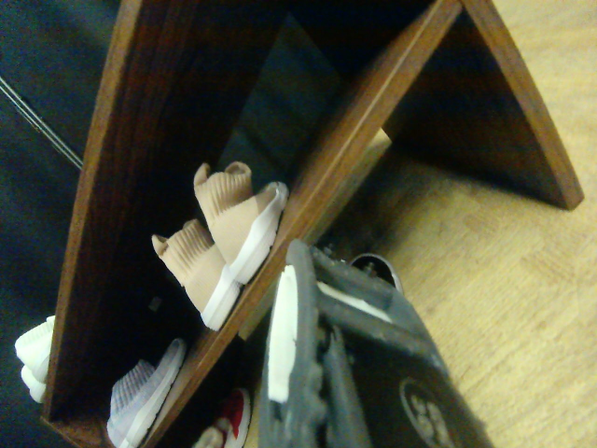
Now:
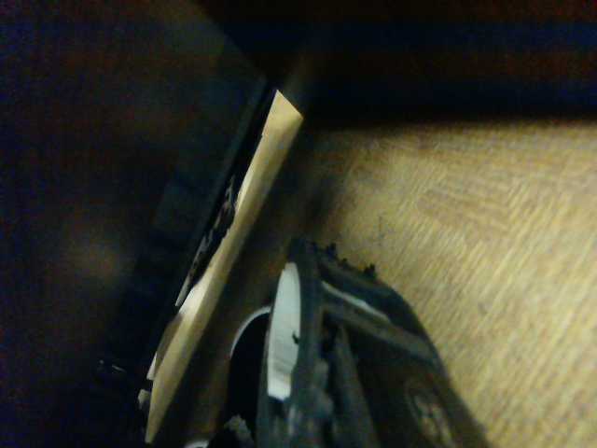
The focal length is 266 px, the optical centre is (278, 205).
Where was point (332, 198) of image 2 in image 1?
[412, 205]
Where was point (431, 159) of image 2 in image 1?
[473, 199]
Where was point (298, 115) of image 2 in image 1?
[387, 139]
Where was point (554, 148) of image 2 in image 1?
[523, 209]
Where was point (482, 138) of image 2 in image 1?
[499, 196]
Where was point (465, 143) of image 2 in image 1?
[491, 196]
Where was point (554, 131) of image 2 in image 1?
[526, 202]
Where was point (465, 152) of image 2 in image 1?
[490, 200]
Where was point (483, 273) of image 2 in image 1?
[482, 250]
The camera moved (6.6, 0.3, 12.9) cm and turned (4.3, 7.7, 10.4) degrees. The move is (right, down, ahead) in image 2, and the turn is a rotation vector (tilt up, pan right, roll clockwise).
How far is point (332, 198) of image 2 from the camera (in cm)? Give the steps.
Match in image 1: (412, 205)
Lens distortion: small
Corrected for the turn = (412, 205) rotated by (-4.3, -7.7, -10.4) degrees = (370, 205)
Disparity in x = 370 - 332 = 38 px
Pixels from centre = 370 - 278 = 92 px
Depth = (focal length · move right - pixels from centre · move ahead) / disparity = (266 · 6.6 - 92 · 12.9) / 38 = (1755.6 - 1186.8) / 38 = 568.8 / 38 = 15.0 cm
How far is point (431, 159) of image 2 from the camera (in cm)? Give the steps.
Match in image 1: (473, 199)
Lens distortion: small
Corrected for the turn = (473, 199) rotated by (-4.3, -7.7, -10.4) degrees = (420, 189)
Disparity in y = 189 - 159 = 30 px
Pixels from centre = 189 - 205 = -16 px
Depth = (focal length · move down - pixels from centre · move ahead) / disparity = (266 · 0.3 - (-16) · 12.9) / 30 = (79.8 - (-206.4)) / 30 = 286.2 / 30 = 9.5 cm
